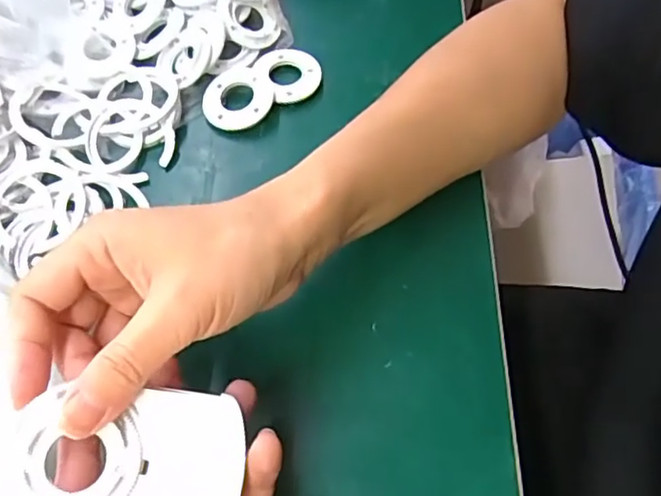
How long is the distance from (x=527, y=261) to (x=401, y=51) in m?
0.801

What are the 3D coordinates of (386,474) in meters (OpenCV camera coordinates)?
(0.024, 0.100, 0.280)

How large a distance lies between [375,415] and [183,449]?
100 mm

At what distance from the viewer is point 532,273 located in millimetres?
1149

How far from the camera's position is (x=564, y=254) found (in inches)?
45.04

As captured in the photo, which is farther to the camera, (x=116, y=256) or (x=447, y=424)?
(x=447, y=424)

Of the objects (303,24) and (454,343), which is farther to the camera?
(303,24)

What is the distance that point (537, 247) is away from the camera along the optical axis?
1133 millimetres

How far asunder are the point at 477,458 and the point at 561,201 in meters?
0.890

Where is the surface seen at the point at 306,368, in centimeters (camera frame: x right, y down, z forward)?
(-1.2, 5.8, 29.8)

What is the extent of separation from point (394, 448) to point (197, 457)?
9.9 cm

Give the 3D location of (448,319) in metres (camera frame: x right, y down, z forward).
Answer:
(0.059, 0.036, 0.319)

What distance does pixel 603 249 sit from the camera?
1146 millimetres

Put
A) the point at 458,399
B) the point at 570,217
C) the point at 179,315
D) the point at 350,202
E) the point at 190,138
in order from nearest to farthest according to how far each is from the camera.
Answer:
the point at 179,315, the point at 350,202, the point at 458,399, the point at 190,138, the point at 570,217

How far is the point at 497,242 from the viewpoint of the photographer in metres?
1.117

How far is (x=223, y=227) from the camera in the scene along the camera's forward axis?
236mm

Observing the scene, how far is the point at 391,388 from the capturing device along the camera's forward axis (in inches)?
11.77

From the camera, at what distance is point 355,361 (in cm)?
30.3

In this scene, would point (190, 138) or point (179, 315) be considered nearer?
point (179, 315)

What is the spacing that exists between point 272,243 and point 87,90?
0.731ft

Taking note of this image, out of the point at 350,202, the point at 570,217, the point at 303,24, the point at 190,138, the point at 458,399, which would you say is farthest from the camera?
the point at 570,217

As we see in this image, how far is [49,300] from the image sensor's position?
0.232 metres

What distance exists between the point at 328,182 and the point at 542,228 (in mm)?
938
